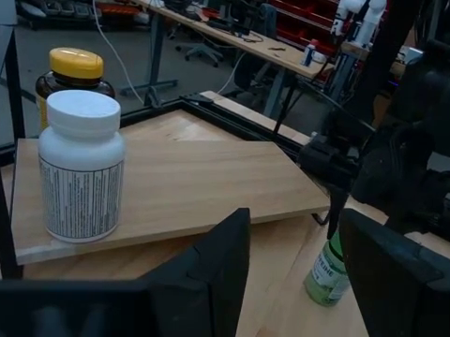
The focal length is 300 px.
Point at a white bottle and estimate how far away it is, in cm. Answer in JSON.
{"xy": [82, 164], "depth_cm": 23.8}
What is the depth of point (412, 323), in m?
0.063
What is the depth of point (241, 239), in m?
0.083
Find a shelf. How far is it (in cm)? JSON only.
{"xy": [176, 178], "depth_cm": 41.1}
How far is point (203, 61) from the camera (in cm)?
378.2
